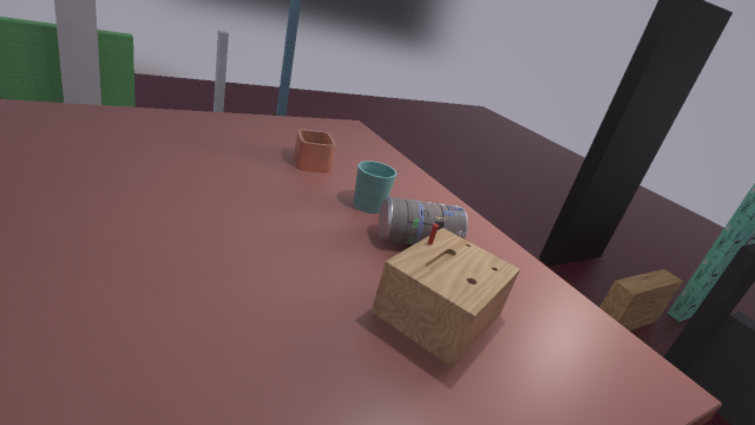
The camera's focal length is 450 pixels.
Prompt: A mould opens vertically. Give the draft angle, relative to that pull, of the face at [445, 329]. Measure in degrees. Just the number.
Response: 0

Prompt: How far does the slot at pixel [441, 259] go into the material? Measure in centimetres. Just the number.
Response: 0.6

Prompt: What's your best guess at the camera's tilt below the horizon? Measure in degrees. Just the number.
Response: 27

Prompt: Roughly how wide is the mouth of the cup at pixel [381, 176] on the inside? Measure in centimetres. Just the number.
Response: 5.8

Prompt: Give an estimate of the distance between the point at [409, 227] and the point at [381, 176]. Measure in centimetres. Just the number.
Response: 15.6

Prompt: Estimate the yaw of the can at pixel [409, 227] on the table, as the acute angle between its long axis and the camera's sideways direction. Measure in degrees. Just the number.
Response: 9

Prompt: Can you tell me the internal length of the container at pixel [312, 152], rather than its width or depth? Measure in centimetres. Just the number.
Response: 6.4

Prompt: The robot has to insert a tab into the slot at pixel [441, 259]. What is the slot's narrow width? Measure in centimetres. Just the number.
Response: 1.3

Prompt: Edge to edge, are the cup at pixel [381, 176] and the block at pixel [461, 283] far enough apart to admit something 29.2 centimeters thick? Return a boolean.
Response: false

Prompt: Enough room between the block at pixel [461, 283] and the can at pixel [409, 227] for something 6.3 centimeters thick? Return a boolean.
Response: false

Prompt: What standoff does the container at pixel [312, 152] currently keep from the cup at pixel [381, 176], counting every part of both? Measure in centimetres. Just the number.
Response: 9.9

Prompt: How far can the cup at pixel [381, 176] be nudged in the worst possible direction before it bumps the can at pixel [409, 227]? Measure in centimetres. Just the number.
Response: 3.8

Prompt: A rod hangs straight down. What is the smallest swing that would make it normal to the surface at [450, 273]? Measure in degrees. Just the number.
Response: 0

